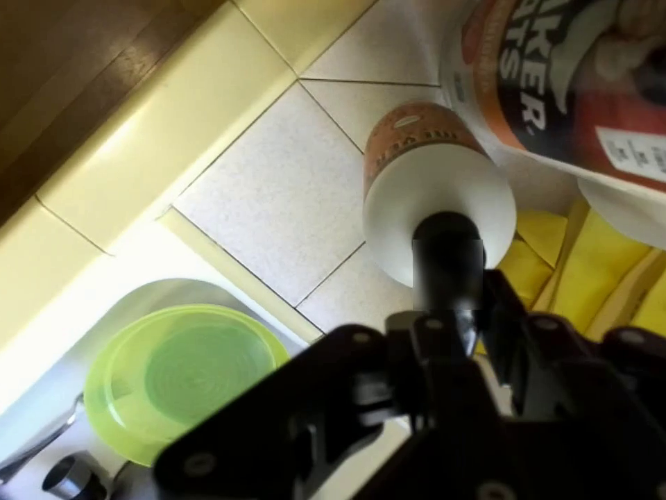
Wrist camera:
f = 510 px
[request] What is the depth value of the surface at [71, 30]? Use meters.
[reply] 1.066 m
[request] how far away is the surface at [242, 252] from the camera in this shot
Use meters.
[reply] 0.339 m
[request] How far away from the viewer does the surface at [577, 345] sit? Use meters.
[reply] 0.117 m
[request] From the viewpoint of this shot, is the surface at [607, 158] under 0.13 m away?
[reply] No
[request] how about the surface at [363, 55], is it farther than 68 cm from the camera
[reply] No
